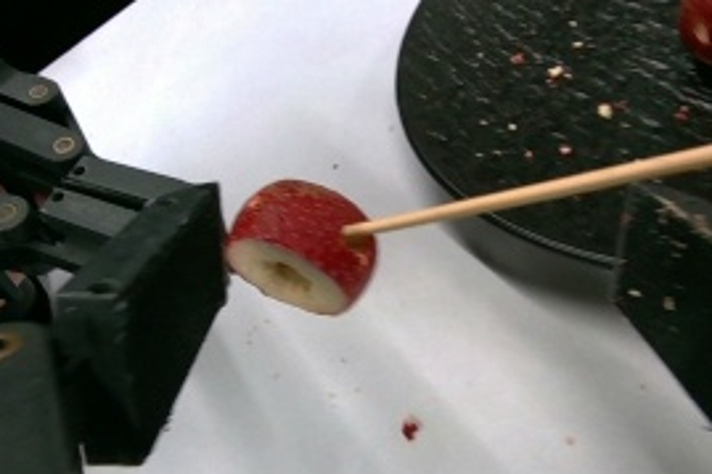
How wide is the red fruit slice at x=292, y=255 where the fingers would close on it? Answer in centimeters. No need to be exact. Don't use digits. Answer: Three centimetres
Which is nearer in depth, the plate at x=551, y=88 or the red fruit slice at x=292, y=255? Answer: The red fruit slice
